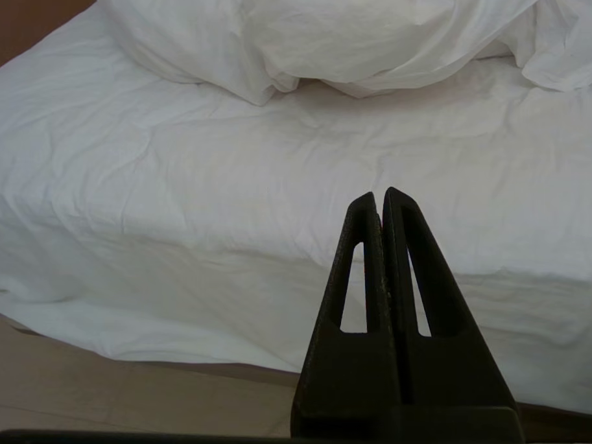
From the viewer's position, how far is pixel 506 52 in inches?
23.40

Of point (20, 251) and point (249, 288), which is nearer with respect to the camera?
point (249, 288)

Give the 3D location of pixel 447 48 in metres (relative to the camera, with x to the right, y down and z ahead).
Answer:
(0.163, -0.187, 0.444)

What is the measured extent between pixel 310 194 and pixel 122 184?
0.739ft

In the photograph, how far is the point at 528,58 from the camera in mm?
565

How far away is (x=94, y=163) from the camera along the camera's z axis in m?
0.548

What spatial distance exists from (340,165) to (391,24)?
0.518 ft

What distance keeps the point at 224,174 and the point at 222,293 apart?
5.61 inches

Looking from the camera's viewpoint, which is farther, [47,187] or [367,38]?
[47,187]

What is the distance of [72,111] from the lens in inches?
24.26

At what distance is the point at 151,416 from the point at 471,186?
77.6 centimetres

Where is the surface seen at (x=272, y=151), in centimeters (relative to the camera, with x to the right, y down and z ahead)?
(-2.7, -8.5, 51.8)

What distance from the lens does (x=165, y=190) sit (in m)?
0.510

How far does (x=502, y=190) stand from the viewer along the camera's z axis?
43.9cm

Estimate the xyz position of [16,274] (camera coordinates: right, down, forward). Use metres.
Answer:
(-0.409, 0.078, 0.672)

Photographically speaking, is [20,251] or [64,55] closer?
[20,251]

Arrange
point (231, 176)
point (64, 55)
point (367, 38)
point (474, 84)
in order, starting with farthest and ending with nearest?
point (64, 55) → point (474, 84) → point (231, 176) → point (367, 38)

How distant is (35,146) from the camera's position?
0.575 m

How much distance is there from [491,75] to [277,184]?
14.34 inches

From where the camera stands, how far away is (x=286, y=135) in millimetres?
536

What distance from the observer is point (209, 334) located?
616 mm

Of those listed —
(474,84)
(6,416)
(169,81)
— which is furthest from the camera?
(6,416)

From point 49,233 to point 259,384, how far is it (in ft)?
1.705
